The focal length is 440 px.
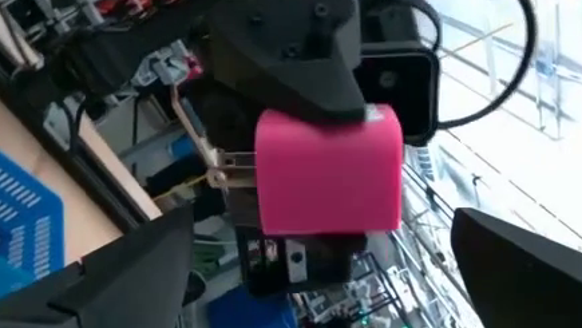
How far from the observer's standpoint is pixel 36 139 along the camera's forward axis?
54.5 centimetres

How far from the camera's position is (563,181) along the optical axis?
11.196 feet

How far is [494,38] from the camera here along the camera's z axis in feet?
10.887

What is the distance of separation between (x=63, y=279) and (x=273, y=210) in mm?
64

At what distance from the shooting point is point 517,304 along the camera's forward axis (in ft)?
0.274

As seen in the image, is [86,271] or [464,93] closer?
[86,271]

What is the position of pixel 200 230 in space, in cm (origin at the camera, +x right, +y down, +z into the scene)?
(-62.3, 45.6, 297.2)

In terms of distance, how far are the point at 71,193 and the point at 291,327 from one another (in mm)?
2724

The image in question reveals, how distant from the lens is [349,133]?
4.62 inches

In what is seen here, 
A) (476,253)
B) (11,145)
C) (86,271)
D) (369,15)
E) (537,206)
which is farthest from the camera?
(537,206)

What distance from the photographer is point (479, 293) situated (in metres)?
0.095

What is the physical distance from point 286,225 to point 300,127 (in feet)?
0.091

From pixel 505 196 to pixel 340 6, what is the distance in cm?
431.1

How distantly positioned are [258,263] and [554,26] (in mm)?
3192

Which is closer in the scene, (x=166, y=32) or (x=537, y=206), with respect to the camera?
(x=166, y=32)

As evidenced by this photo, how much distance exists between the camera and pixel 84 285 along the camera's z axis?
0.065 metres

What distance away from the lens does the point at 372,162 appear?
116 millimetres

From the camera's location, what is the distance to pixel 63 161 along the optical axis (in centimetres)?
57.0

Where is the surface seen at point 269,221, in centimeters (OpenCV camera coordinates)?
(-0.6, 1.6, 12.3)

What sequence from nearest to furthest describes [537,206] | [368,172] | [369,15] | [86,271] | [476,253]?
1. [86,271]
2. [476,253]
3. [368,172]
4. [369,15]
5. [537,206]

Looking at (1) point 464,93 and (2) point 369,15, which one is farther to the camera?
(1) point 464,93

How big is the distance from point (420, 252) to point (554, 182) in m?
1.349

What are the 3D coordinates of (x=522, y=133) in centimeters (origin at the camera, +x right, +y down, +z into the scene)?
(190.1, -25.4, 358.9)
